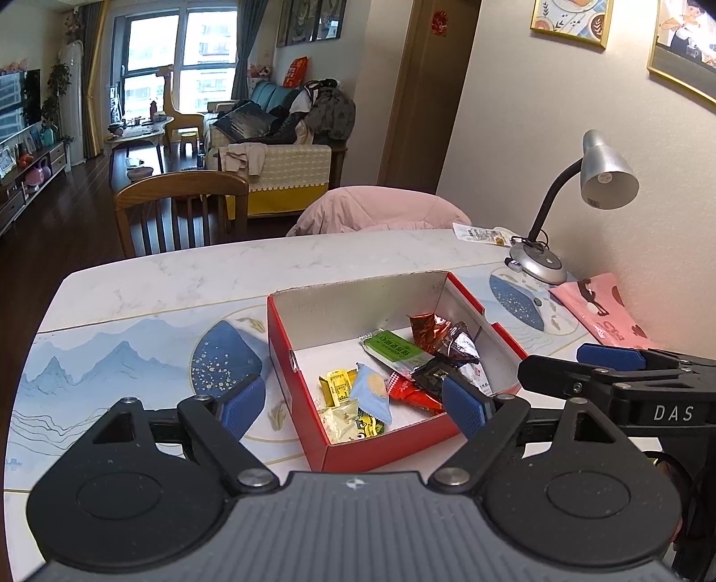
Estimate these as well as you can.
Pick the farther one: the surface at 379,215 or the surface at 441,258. The surface at 379,215
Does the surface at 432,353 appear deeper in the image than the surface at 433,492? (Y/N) Y
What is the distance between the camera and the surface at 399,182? 248 cm
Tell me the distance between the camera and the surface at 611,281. 74 cm
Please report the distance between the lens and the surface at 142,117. 310 cm
